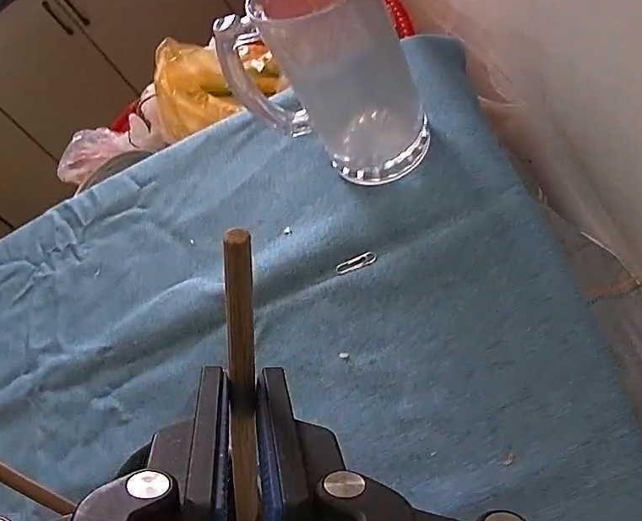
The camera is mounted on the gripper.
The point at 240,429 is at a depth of 12.0 centimetres.
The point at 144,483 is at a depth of 7.6 centimetres.
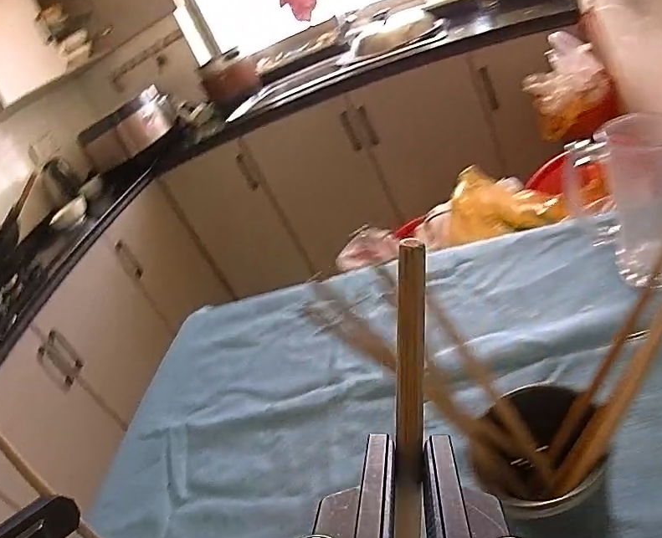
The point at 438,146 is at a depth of 148.0 centimetres.
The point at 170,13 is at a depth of 187.7 centimetres.
